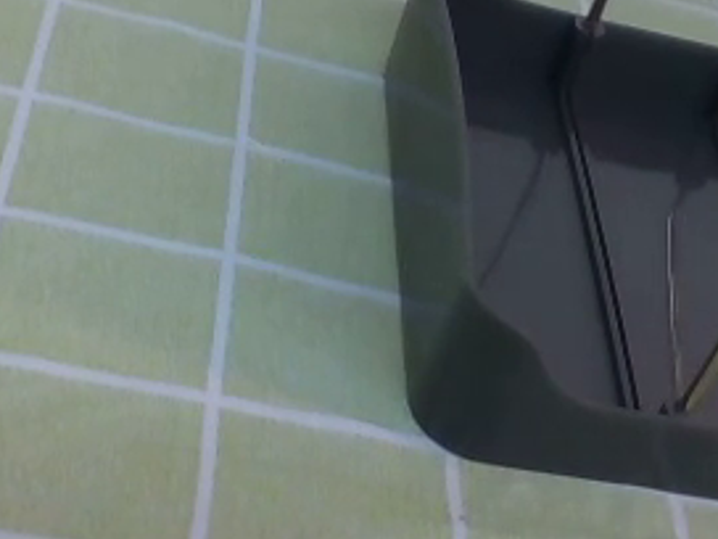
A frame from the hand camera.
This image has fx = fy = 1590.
In this image, the depth of pixel (233,223) is roughly 33.7 centimeters.
Seen from the camera, pixel (410,249) lies at a depth of 34.3 centimeters.
As the crow flies, pixel (40,498) to pixel (43,355) is 3.3 centimeters.
